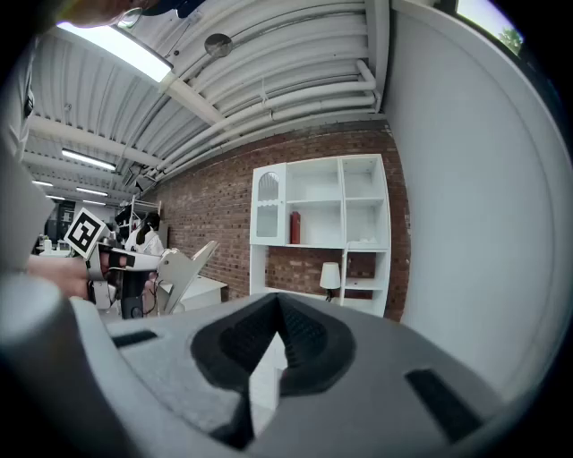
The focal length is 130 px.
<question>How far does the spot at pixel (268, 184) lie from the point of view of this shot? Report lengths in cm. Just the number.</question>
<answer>104.3</answer>
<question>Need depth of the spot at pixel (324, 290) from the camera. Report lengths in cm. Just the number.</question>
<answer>111.3</answer>
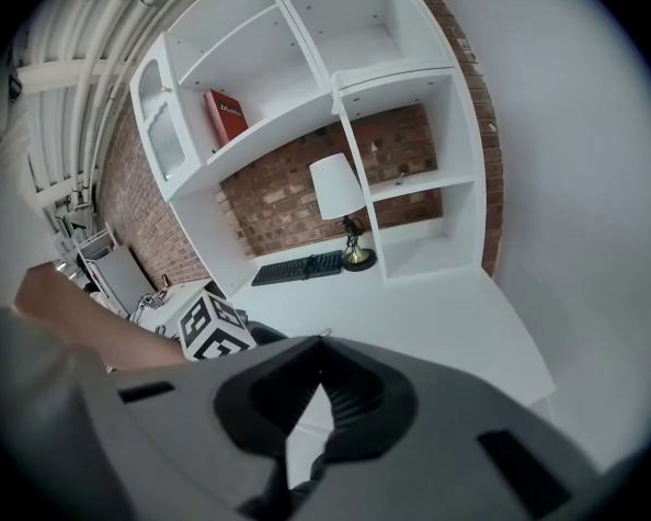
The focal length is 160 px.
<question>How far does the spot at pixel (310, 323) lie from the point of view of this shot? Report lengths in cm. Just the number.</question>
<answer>45.3</answer>
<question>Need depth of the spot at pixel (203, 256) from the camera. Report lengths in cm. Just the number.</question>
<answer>62.6</answer>
